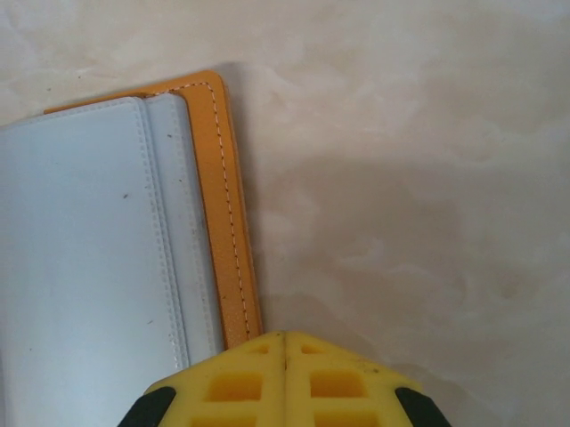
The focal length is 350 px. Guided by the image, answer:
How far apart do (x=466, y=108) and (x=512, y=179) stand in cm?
2.1

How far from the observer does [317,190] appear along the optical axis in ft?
0.310

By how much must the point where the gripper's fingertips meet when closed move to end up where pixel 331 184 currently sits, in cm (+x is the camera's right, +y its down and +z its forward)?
(1.2, -4.4, 0.0)

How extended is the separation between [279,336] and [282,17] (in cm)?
8.6

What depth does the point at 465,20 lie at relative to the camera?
0.289 feet

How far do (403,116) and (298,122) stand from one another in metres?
0.027

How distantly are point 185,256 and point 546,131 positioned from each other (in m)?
0.094

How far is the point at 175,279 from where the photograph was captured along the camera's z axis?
9.0 centimetres

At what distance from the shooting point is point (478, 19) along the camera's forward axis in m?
0.087

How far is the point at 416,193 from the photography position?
0.089m

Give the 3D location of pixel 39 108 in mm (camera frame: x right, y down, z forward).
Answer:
(-81, -36, 114)

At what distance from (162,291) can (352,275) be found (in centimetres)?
5.0

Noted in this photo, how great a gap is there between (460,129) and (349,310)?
0.054 meters

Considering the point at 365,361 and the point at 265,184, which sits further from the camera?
the point at 265,184

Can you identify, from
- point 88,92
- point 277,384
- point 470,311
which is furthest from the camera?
point 88,92

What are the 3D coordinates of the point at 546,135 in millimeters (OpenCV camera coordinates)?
(63, -20, 83)

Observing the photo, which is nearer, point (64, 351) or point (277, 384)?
point (277, 384)

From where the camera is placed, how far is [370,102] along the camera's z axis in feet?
0.303

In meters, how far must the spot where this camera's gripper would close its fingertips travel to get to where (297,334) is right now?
0.009

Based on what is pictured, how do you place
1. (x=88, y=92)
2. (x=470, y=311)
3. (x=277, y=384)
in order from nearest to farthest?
(x=277, y=384) → (x=470, y=311) → (x=88, y=92)

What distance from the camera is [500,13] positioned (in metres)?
0.086

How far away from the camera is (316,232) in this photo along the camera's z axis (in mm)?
94

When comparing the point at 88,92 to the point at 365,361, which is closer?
the point at 365,361

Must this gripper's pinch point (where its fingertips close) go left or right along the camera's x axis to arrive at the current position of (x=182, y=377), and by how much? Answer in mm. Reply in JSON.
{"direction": "left", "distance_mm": 21}

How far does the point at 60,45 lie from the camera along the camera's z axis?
0.371 feet

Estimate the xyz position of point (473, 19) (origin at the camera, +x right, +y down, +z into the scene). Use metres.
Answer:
(0.048, -0.050, 0.088)

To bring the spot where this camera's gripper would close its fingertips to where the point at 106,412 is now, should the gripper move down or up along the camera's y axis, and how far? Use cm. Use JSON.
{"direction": "down", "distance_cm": 1.8}
